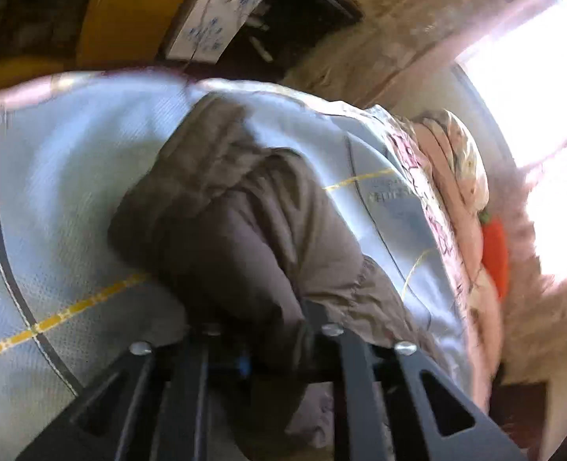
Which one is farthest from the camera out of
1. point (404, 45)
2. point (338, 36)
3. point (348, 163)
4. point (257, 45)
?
point (257, 45)

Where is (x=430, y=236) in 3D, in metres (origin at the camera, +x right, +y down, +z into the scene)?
(0.235, 0.011, 0.335)

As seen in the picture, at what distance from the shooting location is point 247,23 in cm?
97.2

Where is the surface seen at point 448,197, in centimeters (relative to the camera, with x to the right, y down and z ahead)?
(60.2, -11.3, 72.6)

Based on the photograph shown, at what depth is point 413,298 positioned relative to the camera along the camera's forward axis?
0.857 feet

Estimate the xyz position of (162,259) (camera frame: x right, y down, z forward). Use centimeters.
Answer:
(-5.1, 1.2, 9.4)

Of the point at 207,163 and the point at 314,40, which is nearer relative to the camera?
the point at 207,163

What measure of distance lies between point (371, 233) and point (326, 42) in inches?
49.71

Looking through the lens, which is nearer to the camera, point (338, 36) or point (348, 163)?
point (348, 163)

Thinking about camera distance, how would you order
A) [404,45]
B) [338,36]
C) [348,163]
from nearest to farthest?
[348,163] < [404,45] < [338,36]

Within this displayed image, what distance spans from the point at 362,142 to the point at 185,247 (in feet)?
0.794

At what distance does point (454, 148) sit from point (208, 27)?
1.027m

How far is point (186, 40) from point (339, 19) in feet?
2.687

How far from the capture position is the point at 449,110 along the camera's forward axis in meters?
0.888

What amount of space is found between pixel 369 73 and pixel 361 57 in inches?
3.80

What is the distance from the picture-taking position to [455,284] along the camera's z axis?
49.9 centimetres

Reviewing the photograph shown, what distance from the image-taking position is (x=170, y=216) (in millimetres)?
90

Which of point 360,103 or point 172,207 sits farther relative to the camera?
point 360,103

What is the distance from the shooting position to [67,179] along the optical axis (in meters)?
0.084

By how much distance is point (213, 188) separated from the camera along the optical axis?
94mm

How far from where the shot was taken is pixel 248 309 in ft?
0.270

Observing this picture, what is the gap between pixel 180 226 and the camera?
89 millimetres

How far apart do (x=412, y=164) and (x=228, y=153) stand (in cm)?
58.5
